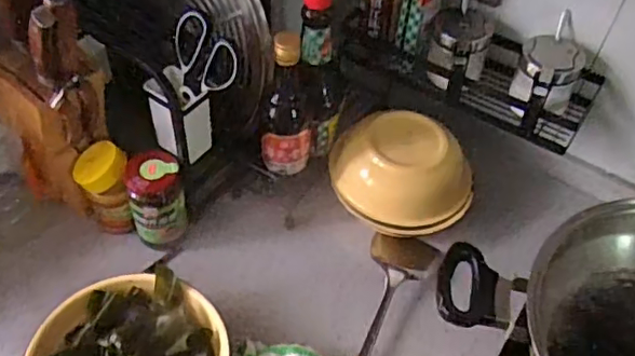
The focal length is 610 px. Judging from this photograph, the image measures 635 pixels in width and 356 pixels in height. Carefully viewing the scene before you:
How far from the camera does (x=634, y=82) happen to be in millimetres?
794

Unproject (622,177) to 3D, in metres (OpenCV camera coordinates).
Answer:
(0.427, -0.001, 0.859)

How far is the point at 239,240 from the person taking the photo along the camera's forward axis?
0.817 meters

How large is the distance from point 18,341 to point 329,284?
37.2 cm

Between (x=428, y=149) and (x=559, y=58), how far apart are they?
19.3 cm

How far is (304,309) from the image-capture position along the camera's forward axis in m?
0.766

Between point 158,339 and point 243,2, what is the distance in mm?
394

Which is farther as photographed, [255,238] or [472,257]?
[255,238]

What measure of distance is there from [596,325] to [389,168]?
0.300 metres

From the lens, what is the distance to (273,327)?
2.443ft

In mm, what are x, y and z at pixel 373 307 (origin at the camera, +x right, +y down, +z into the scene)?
(68, 160, 753)

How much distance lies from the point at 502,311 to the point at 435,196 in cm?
22.2

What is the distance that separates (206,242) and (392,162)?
0.264 meters

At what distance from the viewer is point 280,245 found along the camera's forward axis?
0.821 metres

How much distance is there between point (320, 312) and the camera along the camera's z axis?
0.761 m

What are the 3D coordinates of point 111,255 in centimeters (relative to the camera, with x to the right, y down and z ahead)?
(-26.5, 10.0, 79.3)

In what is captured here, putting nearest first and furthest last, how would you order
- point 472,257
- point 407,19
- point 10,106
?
point 472,257
point 10,106
point 407,19

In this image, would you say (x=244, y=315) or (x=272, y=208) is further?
(x=272, y=208)

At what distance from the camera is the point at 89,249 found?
0.794m

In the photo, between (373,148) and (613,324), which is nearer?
(613,324)

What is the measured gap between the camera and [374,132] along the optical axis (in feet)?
2.609

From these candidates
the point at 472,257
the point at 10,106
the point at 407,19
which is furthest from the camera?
the point at 407,19

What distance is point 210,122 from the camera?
29.40 inches
